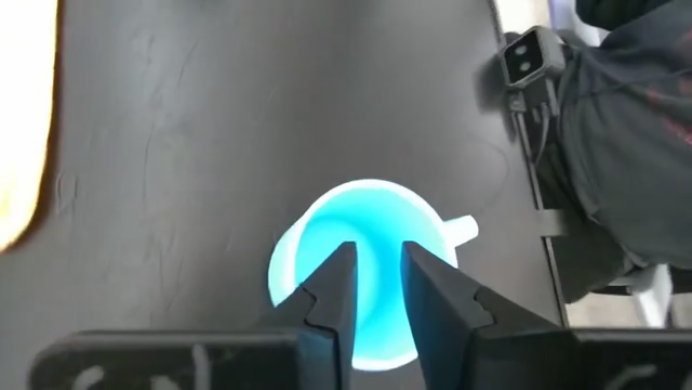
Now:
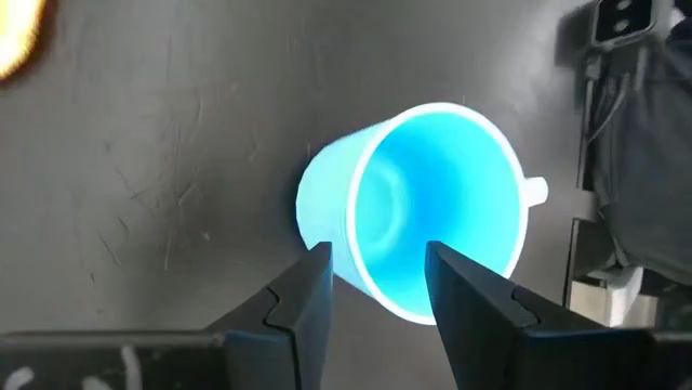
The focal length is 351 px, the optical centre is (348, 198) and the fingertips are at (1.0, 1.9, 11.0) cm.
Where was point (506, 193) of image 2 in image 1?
[429, 240]
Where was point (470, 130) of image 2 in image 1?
[386, 196]
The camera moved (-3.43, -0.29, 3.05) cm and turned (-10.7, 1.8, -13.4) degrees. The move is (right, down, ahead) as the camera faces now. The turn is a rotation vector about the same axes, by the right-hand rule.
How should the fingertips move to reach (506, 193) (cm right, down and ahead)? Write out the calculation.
In image 1: (429, 240)
Lens distortion: small
Corrected for the turn = (429, 240) rotated by (10.7, -1.8, 13.4) degrees = (413, 191)
Parallax in x = 413 - 506 = -93 px
Pixels from centre = 413 - 348 = 65 px
Depth = (focal length · move right - pixels from centre · move ahead) / parallax = (351 · (-3.43) - 65 · 3.05) / (-93) = (-1203.93 - 198.25) / (-93) = -1402.18 / (-93) = 15.1 cm
Right of the camera = (x - centre x) · depth / focal length = (506 - 348) · 15.1 / 351 = 6.8 cm
Down from the camera = (y - centre y) · depth / focal length = (193 - 198) · 15.1 / 351 = -0.2 cm
From the fingertips = (right, down, depth) - fingertips = (6.8, -0.2, 15.1) - (1.0, 1.9, 11.0) = (5.8, -2.1, 4.1) cm
Would closing now pinch that exact spot? no
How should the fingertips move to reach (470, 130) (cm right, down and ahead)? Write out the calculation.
In image 1: (386, 196)
Lens distortion: small
Corrected for the turn = (386, 196) rotated by (10.7, -1.8, 13.4) degrees = (383, 138)
Parallax in x = 383 - 470 = -87 px
Pixels from centre = 383 - 348 = 35 px
Depth = (focal length · move right - pixels from centre · move ahead) / parallax = (351 · (-3.43) - 35 · 3.05) / (-87) = (-1203.93 - 106.75) / (-87) = -1310.68 / (-87) = 15.1 cm
Right of the camera = (x - centre x) · depth / focal length = (470 - 348) · 15.1 / 351 = 5.2 cm
Down from the camera = (y - centre y) · depth / focal length = (130 - 198) · 15.1 / 351 = -2.9 cm
From the fingertips = (right, down, depth) - fingertips = (5.2, -2.9, 15.1) - (1.0, 1.9, 11.0) = (4.2, -4.8, 4.1) cm
Would closing now pinch that exact spot? no
